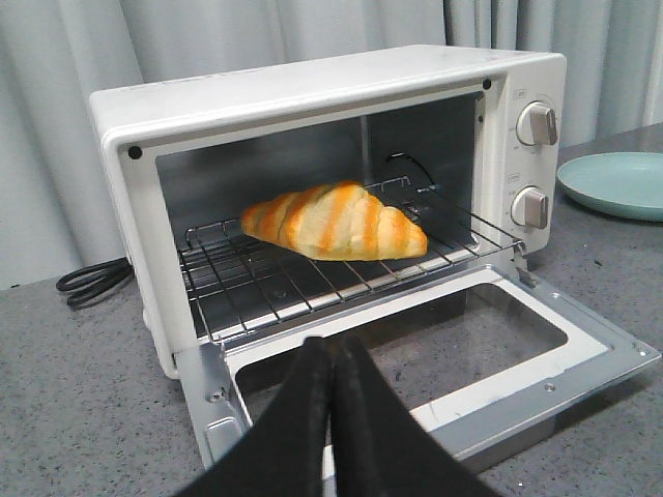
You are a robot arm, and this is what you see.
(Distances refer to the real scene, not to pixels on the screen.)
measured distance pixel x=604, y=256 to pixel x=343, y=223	30 cm.
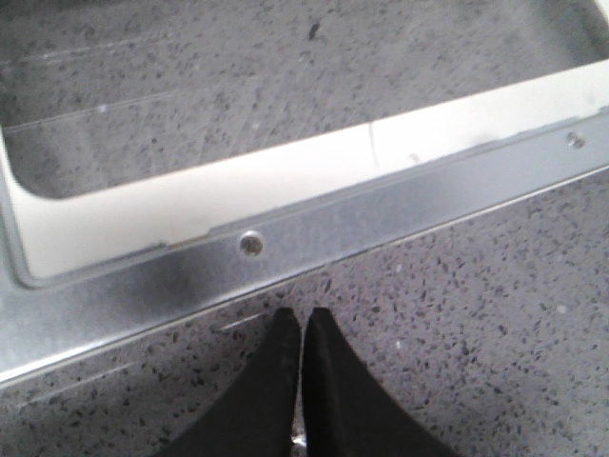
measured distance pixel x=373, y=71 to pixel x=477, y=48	5 cm.
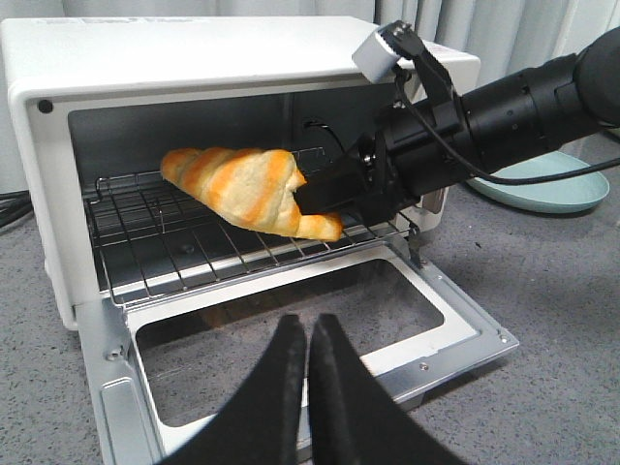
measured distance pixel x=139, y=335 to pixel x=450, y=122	26 cm.
